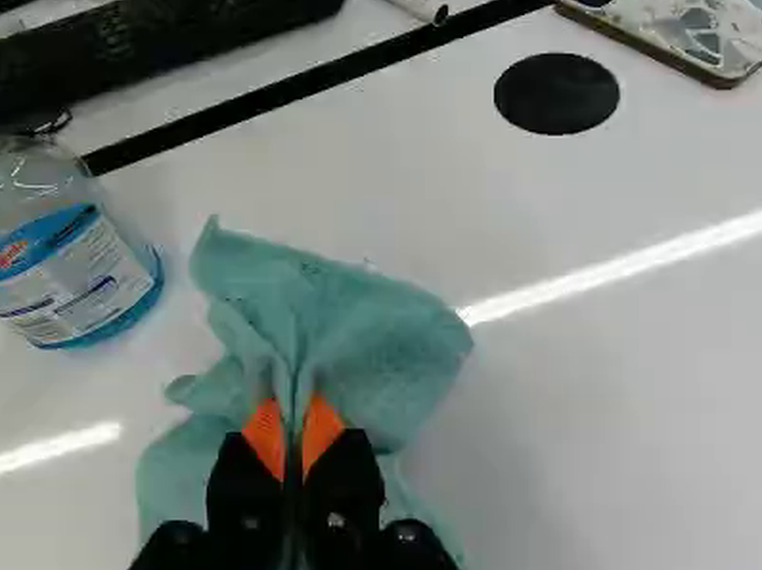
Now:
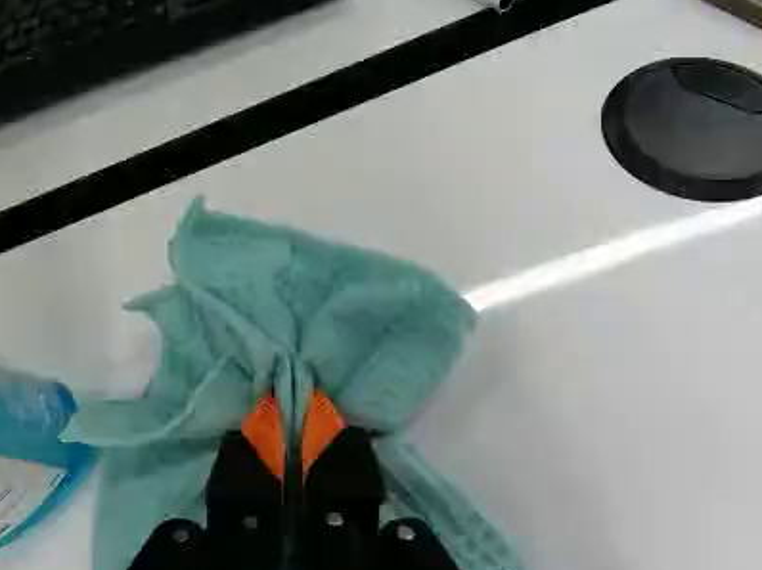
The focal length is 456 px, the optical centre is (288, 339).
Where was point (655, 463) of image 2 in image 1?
[505, 274]
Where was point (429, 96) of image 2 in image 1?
[388, 78]
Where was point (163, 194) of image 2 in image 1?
[210, 138]
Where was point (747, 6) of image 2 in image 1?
[593, 20]
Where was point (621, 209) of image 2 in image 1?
[500, 141]
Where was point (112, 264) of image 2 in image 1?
[175, 180]
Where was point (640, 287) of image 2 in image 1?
[507, 184]
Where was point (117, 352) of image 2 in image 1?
[179, 230]
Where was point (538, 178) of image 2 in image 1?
[452, 125]
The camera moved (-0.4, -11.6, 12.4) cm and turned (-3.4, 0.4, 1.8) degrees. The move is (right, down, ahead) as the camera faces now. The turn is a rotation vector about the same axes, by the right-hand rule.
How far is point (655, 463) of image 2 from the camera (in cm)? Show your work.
In image 1: (505, 274)
Lens distortion: small
With the camera's turn undone = (505, 274) rotated by (3.4, -0.4, -1.8) degrees = (501, 240)
Parallax in y = 240 − 463 = -223 px
Pixels from centre = 240 − 339 = -99 px
Depth = (focal length × move down − pixels from centre × move ahead) ÷ parallax = (456 × (-11.6) − (-99) × 12.4) ÷ (-223) = (-5289.6 − (-1227.6)) ÷ (-223) = -4062 ÷ (-223) = 18.2 cm
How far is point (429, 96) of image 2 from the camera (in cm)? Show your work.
In image 1: (388, 78)
Lens distortion: small
With the camera's turn undone = (388, 78) rotated by (3.4, -0.4, -1.8) degrees = (379, 38)
Parallax in y = 38 − 96 = -58 px
Pixels from centre = 38 − 339 = -301 px
Depth = (focal length × move down − pixels from centre × move ahead) ÷ parallax = (456 × (-11.6) − (-301) × 12.4) ÷ (-58) = (-5289.6 − (-3732.4)) ÷ (-58) = -1557.2 ÷ (-58) = 26.8 cm
